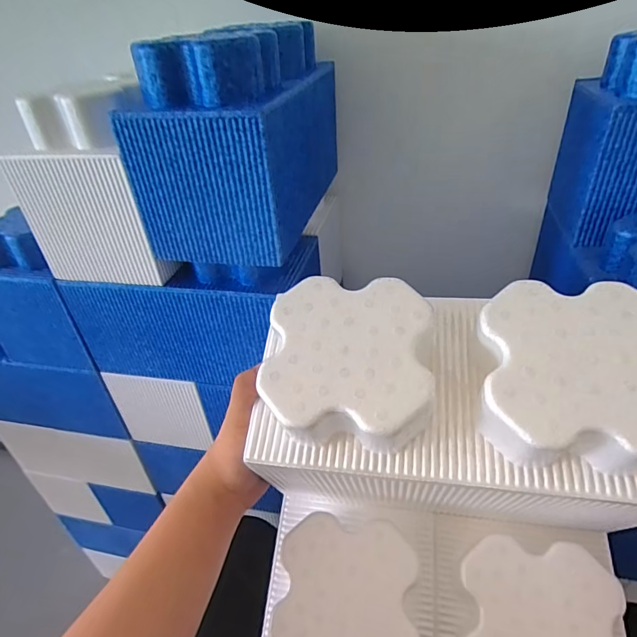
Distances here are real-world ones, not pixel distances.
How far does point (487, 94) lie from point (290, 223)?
0.378 metres

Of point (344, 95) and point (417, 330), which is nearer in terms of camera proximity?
point (417, 330)

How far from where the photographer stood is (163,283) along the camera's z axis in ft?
1.668

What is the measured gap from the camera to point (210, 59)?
0.358 m

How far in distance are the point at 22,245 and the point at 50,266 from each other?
0.059 meters

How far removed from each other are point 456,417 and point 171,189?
33.8cm

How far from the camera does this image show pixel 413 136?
2.165ft

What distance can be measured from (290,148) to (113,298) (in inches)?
11.26

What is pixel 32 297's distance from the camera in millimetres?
567

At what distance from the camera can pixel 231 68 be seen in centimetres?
36.6

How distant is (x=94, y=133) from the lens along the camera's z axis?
43.2 cm

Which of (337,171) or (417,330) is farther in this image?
(337,171)

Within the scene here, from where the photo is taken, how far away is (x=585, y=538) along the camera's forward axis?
398 mm

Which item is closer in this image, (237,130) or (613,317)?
(613,317)

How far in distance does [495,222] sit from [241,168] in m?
0.461

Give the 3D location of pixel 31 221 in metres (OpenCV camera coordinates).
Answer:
(-0.323, -0.110, 0.485)

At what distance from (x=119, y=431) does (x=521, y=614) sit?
60.9cm

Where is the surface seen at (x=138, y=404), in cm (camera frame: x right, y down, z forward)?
(-28.5, 13.6, 68.3)

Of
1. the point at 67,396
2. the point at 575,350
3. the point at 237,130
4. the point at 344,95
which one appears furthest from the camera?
the point at 67,396

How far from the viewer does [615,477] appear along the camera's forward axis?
27.8cm

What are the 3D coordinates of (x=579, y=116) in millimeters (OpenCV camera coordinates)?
(311, -240, 514)

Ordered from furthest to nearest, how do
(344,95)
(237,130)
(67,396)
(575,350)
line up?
1. (67,396)
2. (344,95)
3. (237,130)
4. (575,350)

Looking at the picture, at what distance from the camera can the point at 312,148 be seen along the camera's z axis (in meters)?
0.522
